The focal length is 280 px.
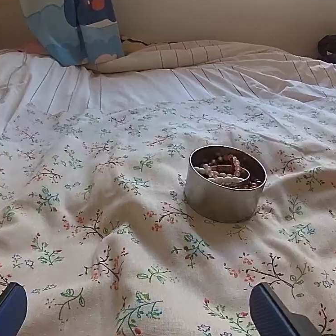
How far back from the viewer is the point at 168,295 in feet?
0.674

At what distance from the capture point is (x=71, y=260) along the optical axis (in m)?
0.266

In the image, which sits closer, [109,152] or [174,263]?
[174,263]

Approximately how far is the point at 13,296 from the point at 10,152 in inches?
17.36

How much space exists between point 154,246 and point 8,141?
0.404 meters

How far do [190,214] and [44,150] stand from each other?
1.100 ft

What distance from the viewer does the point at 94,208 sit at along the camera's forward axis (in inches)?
13.44

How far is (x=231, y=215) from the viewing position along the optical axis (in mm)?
316

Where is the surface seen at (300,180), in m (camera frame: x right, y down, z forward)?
(0.183, 0.012, 0.351)

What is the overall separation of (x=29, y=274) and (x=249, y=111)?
52.9 centimetres

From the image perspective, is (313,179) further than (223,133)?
No

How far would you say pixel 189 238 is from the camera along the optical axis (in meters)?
0.274

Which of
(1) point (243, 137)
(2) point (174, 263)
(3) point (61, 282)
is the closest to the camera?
(3) point (61, 282)

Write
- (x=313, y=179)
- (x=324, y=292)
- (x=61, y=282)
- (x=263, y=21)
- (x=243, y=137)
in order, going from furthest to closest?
(x=263, y=21) → (x=243, y=137) → (x=313, y=179) → (x=61, y=282) → (x=324, y=292)

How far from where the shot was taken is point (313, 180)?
1.139ft

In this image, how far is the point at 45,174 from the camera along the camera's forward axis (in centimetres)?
37.0

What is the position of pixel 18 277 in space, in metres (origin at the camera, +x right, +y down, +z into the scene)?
(-0.143, 0.102, 0.223)

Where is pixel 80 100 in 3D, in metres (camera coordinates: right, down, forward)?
(-0.233, -0.191, 0.719)

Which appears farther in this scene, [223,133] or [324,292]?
[223,133]

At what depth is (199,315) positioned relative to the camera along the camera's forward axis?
0.191 meters

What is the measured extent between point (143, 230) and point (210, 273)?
0.285ft

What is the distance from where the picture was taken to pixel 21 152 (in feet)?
1.603

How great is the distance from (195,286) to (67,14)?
3.199 feet
